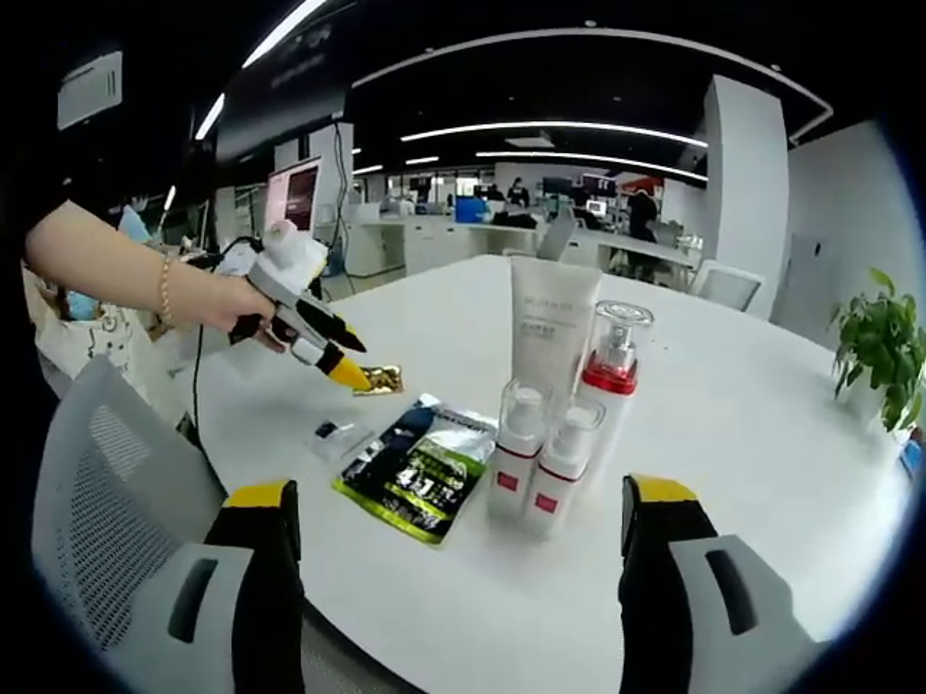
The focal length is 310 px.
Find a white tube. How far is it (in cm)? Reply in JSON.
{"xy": [554, 295], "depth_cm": 18.9}
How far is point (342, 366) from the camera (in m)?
0.322
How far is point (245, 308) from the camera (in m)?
0.262
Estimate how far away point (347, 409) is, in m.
0.345
